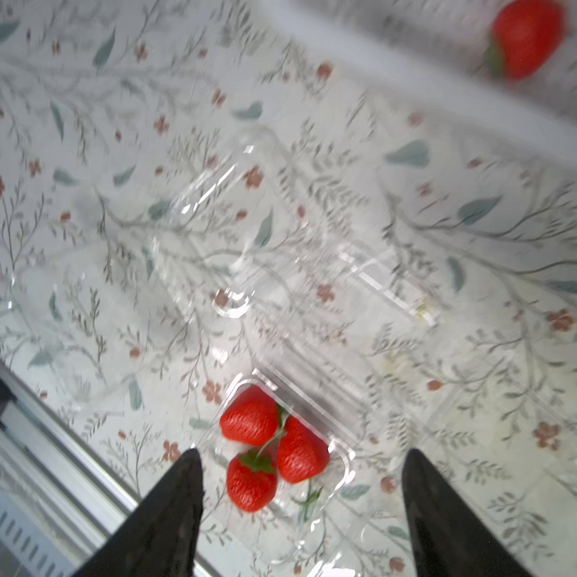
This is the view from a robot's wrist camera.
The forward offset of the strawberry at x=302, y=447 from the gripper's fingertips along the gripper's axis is 3.5 in.
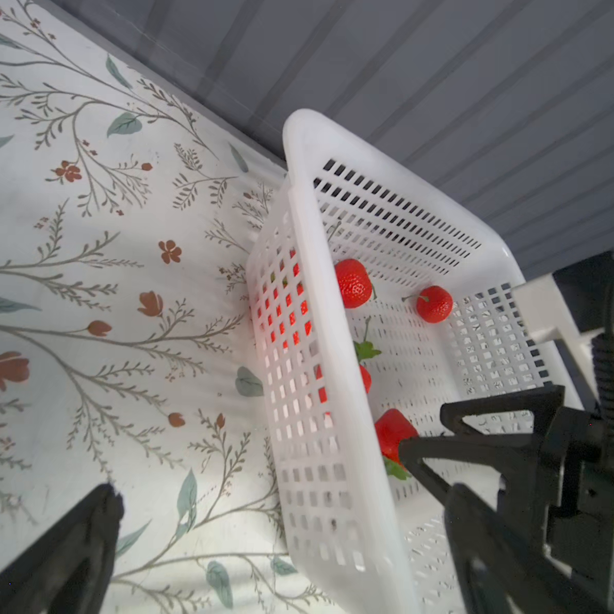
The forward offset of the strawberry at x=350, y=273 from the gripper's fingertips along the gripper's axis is 7.8 in.
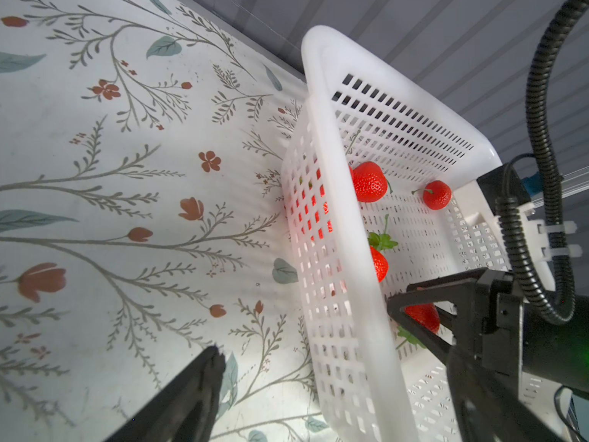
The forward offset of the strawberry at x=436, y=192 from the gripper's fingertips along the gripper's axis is 10.7 in.
